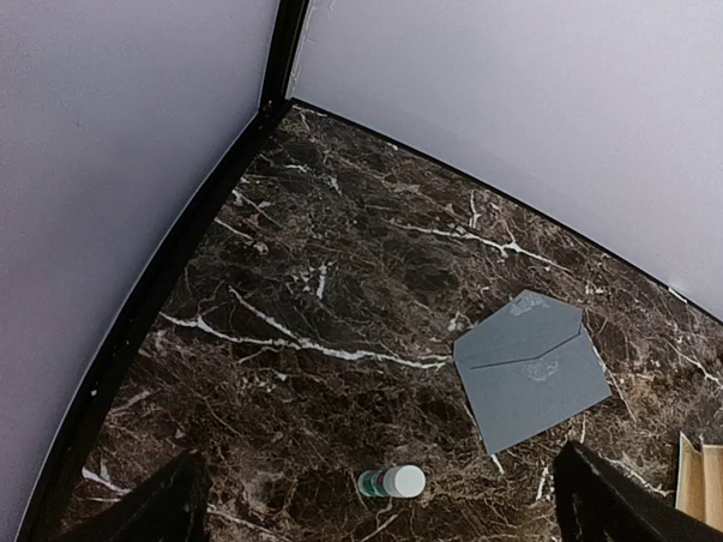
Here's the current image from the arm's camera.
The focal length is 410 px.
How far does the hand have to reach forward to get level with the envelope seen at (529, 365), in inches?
Still 11 in.

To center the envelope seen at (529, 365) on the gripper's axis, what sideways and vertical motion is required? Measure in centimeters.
Shift 17 cm right and 21 cm down.

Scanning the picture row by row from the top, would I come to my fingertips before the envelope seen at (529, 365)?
No.

